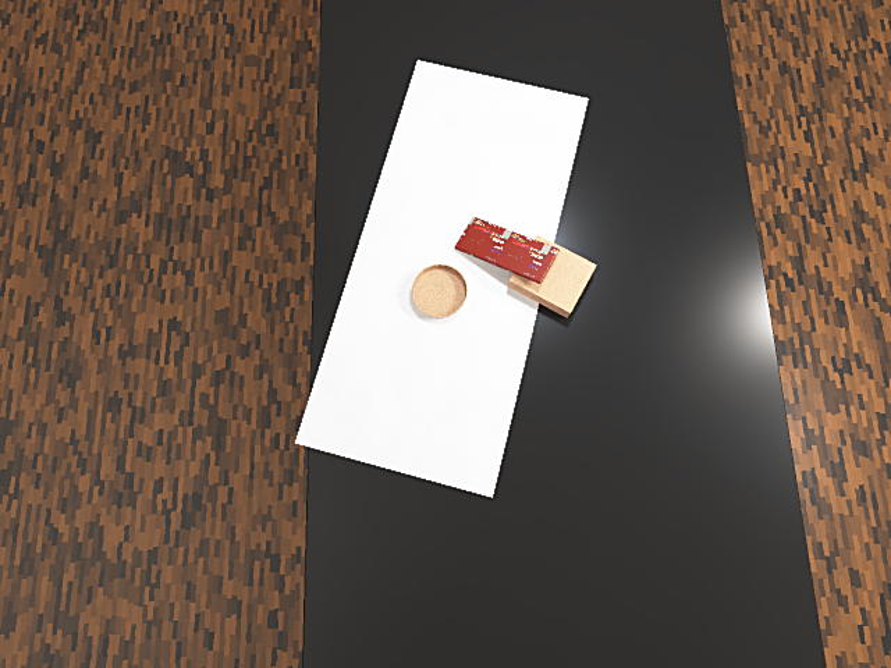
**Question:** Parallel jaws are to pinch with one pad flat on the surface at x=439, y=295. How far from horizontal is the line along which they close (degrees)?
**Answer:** 90°.

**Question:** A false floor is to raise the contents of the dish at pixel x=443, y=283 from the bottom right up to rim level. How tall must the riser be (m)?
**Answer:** 0.01 meters.

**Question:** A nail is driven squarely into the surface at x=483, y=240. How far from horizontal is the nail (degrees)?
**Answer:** 74°.

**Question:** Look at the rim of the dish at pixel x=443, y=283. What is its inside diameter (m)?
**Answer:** 0.07 meters.

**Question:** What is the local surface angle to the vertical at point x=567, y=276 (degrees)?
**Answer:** 90°.

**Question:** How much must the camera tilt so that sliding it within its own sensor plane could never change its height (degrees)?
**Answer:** 13°.

